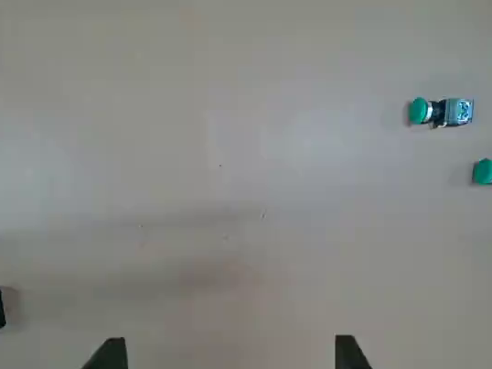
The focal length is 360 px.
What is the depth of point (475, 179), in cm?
53.4
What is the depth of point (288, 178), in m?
0.542
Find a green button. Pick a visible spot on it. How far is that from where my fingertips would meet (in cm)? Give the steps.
Where the fingertips would meet: pixel (234, 338), depth ≈ 15.6 cm
Green button: pixel (486, 171), depth ≈ 51.8 cm
Ahead = object depth - fingertip depth = 51.8 - 15.6 = 36.2 cm
Right of the fingertips ≈ 35.2 cm
Down from the fingertips ≈ -11.7 cm
Distance = √(ahead² + right² + down²) = √(36.2² + 35.2² + (-11.7)²) = 51.8 cm
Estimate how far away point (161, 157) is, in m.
0.545
